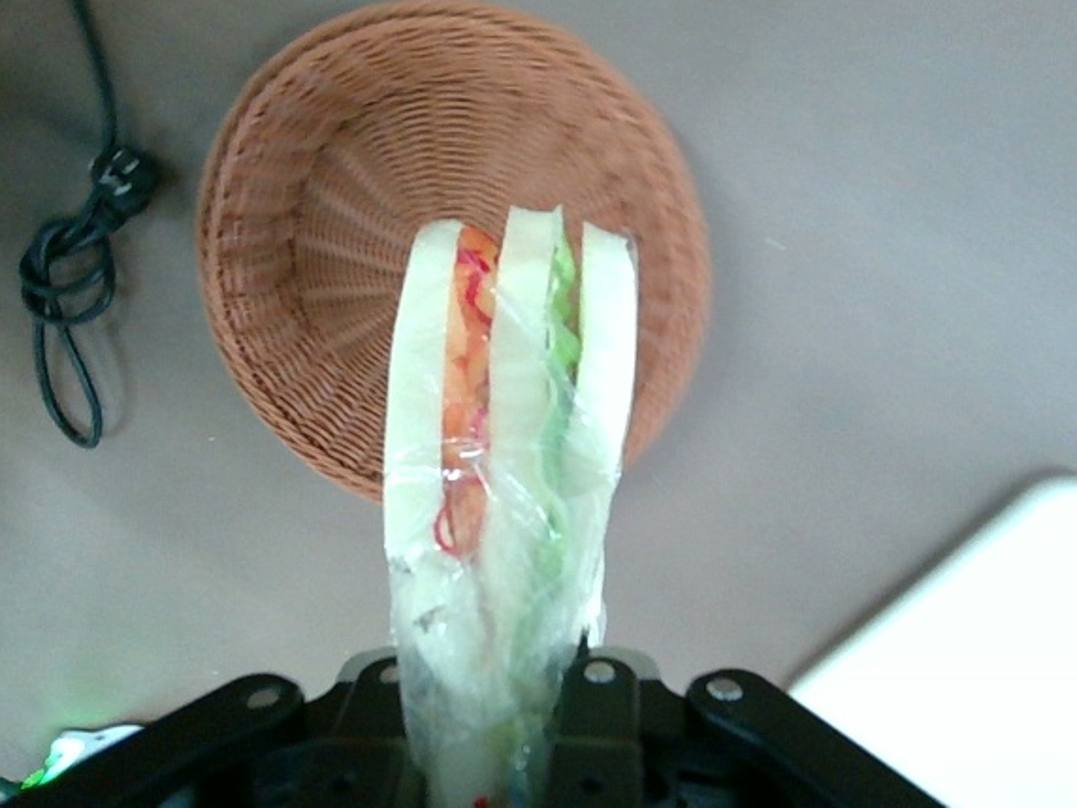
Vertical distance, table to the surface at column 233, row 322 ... 49 millimeters
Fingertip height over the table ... 309 millimeters
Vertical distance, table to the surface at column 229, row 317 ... 51 millimeters
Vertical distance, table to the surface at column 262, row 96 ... 53 millimeters
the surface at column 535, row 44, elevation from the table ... 57 millimeters
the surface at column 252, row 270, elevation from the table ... 33 millimeters
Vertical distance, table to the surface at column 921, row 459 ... 0 millimeters
